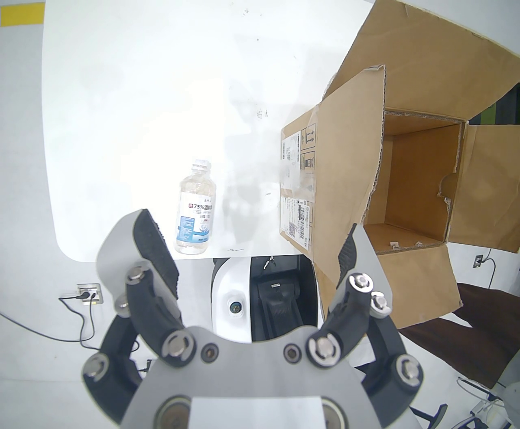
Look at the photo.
Lengthwise, the blue label comes in at around 9.1 centimeters.
In the depth comparison of the blue label and the open cardboard box, the closer one is the blue label.
The breadth of the blue label is about 5.8 centimeters.
The Euclidean distance from the blue label located at (195, 207) to the open cardboard box located at (411, 182) measures 48.0 centimeters.
